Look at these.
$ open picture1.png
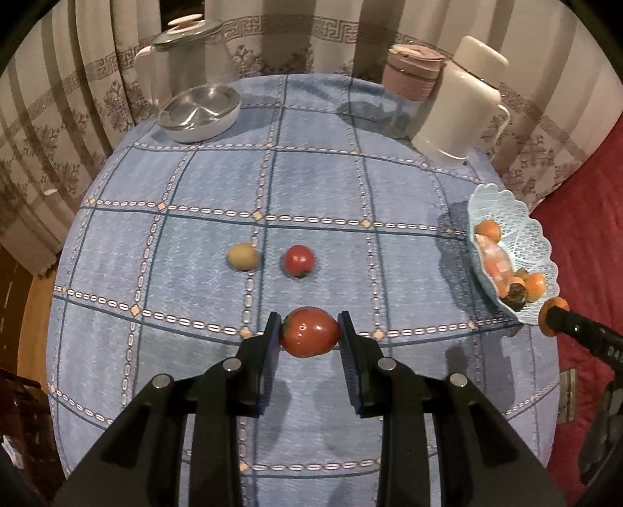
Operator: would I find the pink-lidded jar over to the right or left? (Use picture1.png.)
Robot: Right
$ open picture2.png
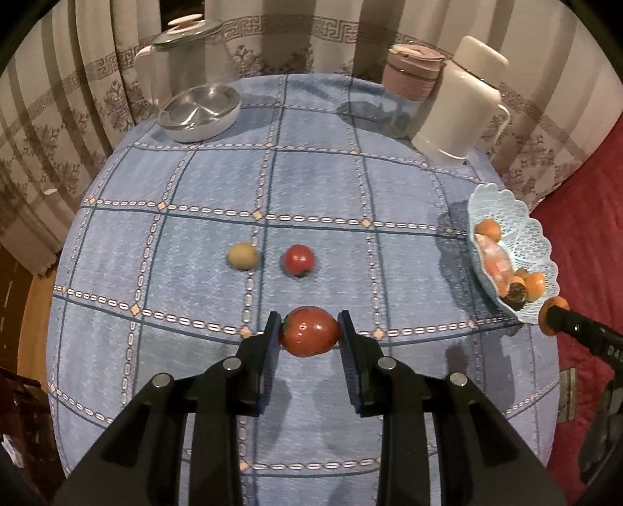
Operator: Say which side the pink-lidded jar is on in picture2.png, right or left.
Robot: Right
